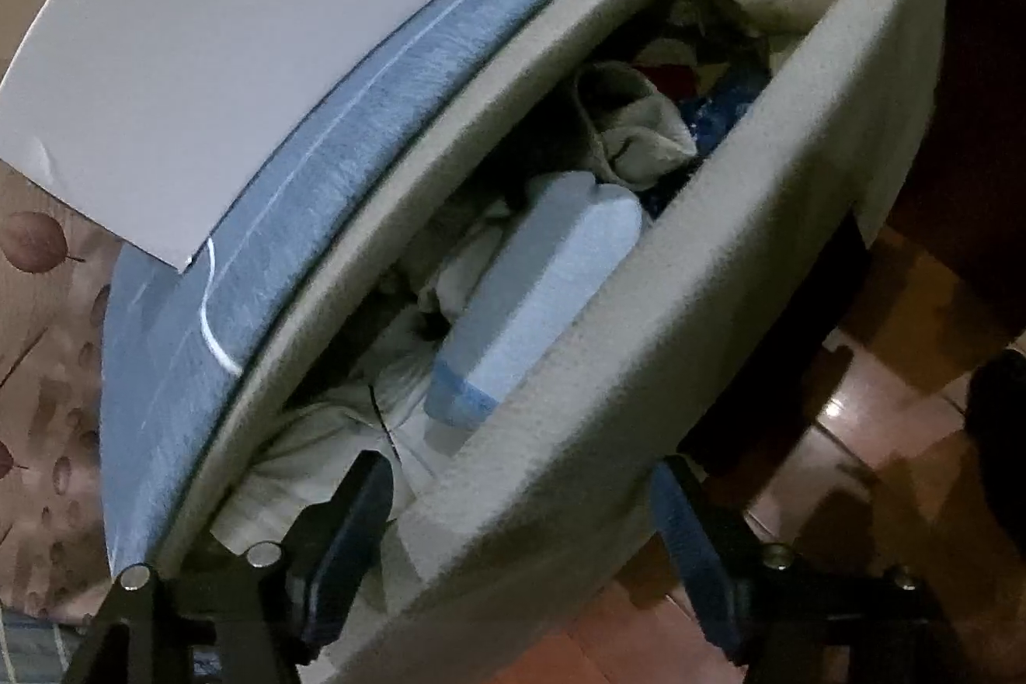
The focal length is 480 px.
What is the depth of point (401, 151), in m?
0.10
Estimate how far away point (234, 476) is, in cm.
11.2
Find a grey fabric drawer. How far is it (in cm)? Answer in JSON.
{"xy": [747, 230], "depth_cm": 7.3}
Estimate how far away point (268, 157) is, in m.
0.15
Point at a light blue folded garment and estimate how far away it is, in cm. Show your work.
Position in the image: (537, 300)
Opposite edges: (455, 425), (607, 185)
Apparent span = √((607 − 455)² + (425 − 185)²) = 284 px
Real span ≈ 9.5 cm
Distance = focal length × real span ÷ apparent span = 480 × 9.5 ÷ 284 = 16.1 cm
